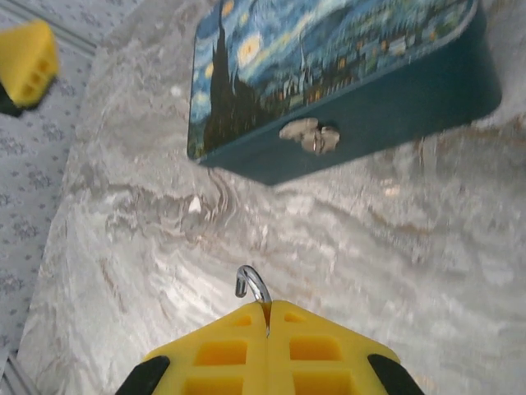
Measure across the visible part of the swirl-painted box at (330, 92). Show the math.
Real span ≈ 18.7 cm
Edge pixels: (191, 92), (500, 92)
Span in pixels = 500 - 191 = 309 px
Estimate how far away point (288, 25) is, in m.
0.18
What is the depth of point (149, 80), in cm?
49.5
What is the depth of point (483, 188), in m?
0.16
